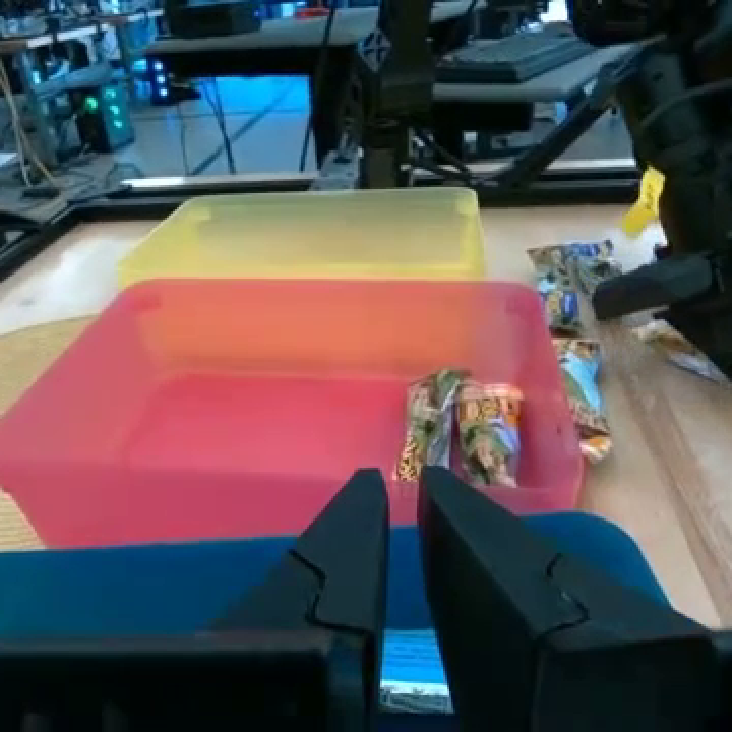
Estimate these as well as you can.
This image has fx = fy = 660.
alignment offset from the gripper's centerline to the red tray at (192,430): 9.6 centimetres left and 11.0 centimetres down.
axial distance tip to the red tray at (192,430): 26.0 centimetres.
